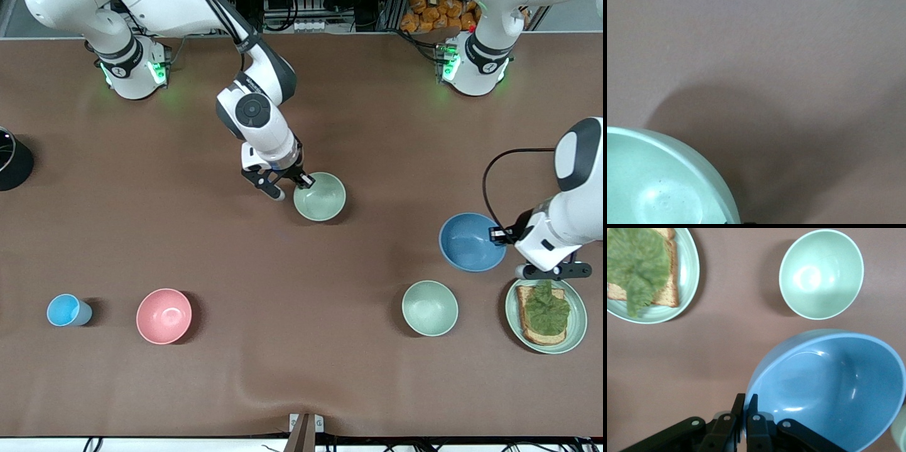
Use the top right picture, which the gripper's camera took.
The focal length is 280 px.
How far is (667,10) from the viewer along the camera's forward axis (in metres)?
0.187

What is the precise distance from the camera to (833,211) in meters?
0.195

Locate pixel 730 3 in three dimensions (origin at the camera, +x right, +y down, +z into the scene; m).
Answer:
(-0.016, -0.068, 0.180)

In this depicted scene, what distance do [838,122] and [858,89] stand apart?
0.95 inches

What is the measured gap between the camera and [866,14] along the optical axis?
16.8cm

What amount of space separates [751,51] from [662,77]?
66 millimetres

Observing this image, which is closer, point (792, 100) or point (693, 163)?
point (693, 163)

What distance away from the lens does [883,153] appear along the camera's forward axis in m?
0.181

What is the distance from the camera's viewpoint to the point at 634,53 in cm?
19.6

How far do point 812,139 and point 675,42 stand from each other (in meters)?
0.113

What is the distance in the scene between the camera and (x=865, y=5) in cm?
16.7

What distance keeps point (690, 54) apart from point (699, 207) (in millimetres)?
102

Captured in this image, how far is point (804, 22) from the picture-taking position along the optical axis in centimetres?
17.4

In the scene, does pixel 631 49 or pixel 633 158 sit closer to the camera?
pixel 633 158

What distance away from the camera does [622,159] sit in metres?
0.167

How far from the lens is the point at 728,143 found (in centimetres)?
19.8

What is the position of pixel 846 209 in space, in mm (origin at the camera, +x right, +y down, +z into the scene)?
(64, 70, 193)

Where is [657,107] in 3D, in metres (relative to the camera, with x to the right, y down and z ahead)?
(-0.071, -0.003, 0.201)

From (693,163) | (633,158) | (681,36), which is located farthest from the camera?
(681,36)

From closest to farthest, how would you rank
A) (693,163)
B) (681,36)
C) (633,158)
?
1. (693,163)
2. (633,158)
3. (681,36)

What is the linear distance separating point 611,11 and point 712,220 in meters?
0.155

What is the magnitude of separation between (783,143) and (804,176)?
28 millimetres

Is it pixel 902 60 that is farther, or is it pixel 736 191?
pixel 736 191
